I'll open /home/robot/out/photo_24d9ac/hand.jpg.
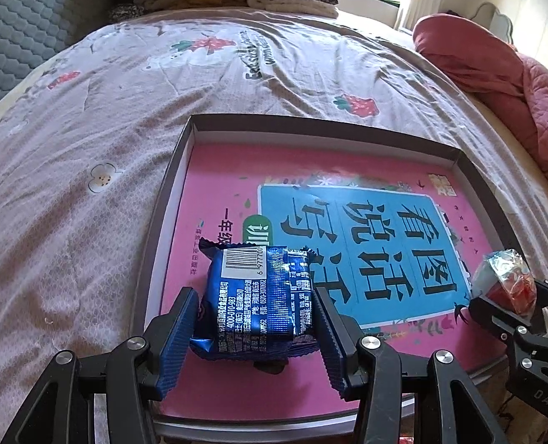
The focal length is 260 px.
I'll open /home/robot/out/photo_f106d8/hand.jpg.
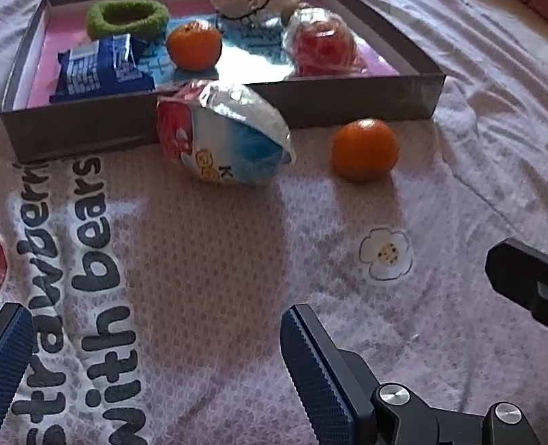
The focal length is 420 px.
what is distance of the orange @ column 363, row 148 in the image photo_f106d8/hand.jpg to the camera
0.224 m
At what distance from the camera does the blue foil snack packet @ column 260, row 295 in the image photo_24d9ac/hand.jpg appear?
0.113 m
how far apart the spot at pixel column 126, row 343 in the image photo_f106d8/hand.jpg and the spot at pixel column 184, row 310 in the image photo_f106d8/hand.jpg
0.029 m
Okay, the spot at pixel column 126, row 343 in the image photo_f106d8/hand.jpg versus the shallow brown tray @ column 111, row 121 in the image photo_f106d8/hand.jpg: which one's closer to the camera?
the spot at pixel column 126, row 343 in the image photo_f106d8/hand.jpg
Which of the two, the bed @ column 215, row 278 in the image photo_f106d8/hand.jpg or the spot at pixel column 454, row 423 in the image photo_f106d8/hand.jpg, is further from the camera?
the bed @ column 215, row 278 in the image photo_f106d8/hand.jpg
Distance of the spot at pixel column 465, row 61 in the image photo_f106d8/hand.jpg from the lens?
0.368 m
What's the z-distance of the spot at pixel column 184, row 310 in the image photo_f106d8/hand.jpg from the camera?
0.175 m
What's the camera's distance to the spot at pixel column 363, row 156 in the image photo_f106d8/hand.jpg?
0.225 m
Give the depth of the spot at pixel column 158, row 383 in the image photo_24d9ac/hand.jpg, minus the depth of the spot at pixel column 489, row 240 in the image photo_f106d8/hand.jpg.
-0.169 m
